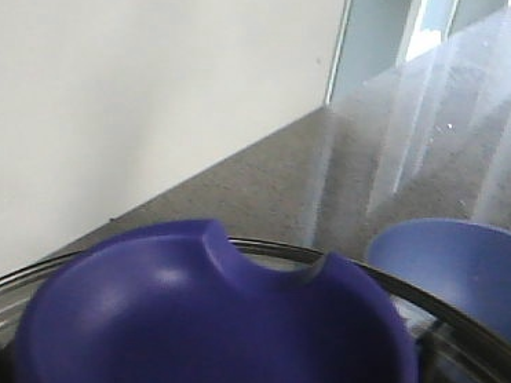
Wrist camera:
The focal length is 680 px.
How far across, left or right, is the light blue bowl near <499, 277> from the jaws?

8.3 in to the right

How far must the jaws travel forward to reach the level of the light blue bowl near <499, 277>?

About 13.4 in

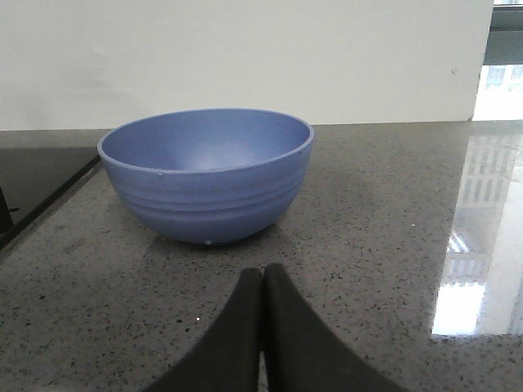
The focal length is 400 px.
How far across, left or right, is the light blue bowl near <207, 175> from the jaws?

1.2 in to the left

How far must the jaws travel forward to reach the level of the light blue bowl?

About 4.3 in

